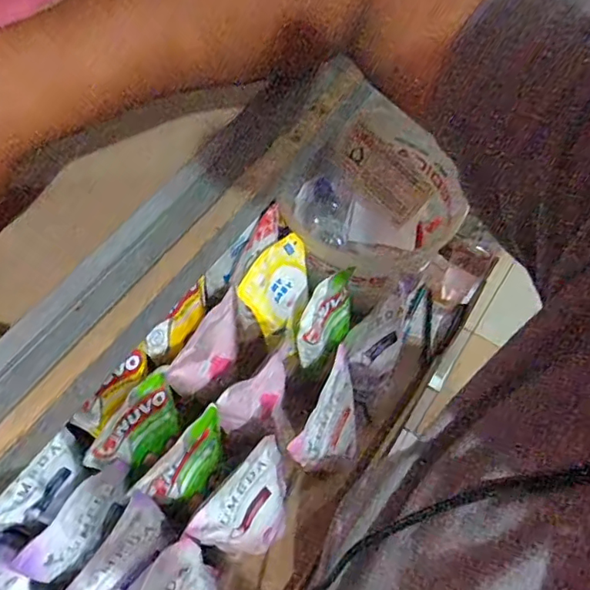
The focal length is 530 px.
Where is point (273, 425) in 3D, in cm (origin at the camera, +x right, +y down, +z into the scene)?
(-2.8, 17.3, 70.3)

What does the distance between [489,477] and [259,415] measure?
0.453m

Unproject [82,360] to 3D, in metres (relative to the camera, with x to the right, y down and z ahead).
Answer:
(-0.139, 0.043, 0.347)

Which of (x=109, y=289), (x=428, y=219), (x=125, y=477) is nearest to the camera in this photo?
(x=109, y=289)

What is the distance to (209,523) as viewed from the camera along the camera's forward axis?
1.810 ft

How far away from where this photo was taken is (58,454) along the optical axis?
604 mm

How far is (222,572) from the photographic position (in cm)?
66.3

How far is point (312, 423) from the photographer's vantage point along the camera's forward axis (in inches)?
23.62

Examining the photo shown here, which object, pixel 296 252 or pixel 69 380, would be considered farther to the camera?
pixel 296 252

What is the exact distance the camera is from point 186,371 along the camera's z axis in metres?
0.679

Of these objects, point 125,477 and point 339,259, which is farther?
point 339,259

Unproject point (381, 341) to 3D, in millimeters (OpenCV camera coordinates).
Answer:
(116, 62, 707)

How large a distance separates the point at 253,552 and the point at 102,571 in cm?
18.6

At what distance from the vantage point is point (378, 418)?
76.5 cm

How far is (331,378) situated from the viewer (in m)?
0.617

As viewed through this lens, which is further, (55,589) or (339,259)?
(339,259)

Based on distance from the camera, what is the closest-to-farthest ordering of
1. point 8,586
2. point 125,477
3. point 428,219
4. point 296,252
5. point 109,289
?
point 109,289 < point 8,586 < point 125,477 < point 296,252 < point 428,219

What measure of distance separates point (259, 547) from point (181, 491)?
0.398 feet

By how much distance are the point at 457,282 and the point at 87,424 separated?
0.582 metres

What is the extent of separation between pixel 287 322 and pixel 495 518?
0.510 m

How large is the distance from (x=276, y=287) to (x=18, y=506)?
39.7 centimetres

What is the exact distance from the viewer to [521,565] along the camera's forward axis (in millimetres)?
228

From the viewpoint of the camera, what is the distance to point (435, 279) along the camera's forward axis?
0.848 metres
